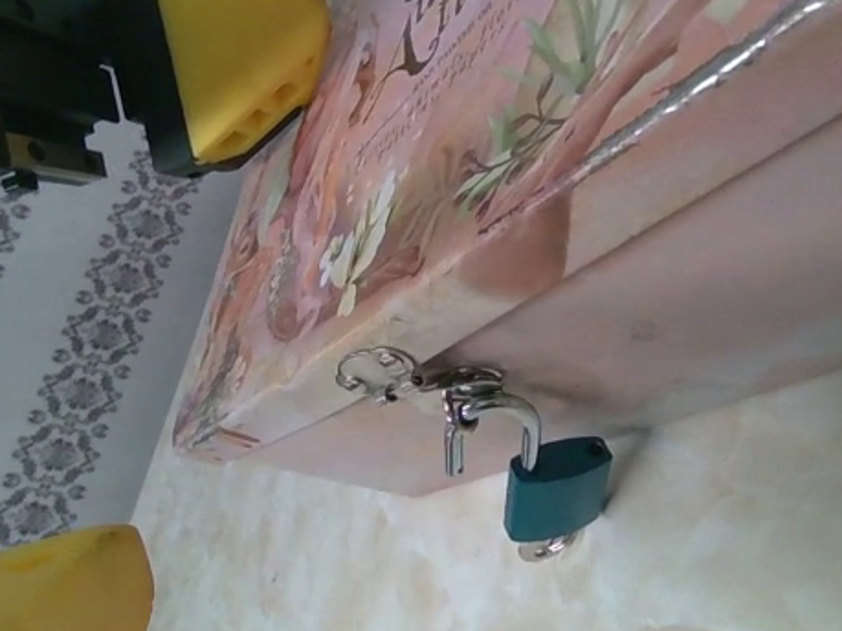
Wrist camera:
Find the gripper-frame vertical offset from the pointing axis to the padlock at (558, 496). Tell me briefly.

It's 1.8 in down.

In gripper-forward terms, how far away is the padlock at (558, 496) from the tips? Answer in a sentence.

Ignoring sideways offset, the padlock at (558, 496) is ahead of the fingertips along the tool axis by 2.5 in.

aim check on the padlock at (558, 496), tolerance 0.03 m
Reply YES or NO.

NO.

